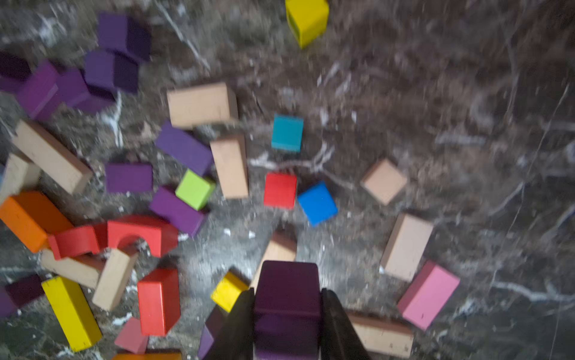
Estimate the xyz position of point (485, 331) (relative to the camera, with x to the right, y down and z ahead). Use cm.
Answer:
(22.0, 14.9, 22.0)

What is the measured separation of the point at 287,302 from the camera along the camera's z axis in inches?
3.20

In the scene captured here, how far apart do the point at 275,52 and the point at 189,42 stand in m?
0.094

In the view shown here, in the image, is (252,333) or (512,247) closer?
(252,333)

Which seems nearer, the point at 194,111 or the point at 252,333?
the point at 252,333

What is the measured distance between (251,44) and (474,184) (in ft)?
0.872

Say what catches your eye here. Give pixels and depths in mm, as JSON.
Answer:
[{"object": "dark purple brick", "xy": [288, 280], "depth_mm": 90}]

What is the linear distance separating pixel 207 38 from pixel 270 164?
0.141 metres

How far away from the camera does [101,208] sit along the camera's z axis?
0.245 m

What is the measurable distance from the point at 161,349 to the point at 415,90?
40.9cm

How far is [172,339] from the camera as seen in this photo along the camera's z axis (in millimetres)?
255

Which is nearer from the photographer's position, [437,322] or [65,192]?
[437,322]

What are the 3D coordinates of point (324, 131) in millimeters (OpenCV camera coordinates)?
(42, -53, 213)

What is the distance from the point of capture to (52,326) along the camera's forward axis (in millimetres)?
269

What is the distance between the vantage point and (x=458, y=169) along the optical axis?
0.205m

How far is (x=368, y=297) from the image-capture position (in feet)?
0.746

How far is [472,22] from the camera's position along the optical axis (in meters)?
0.191

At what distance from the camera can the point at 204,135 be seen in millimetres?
225
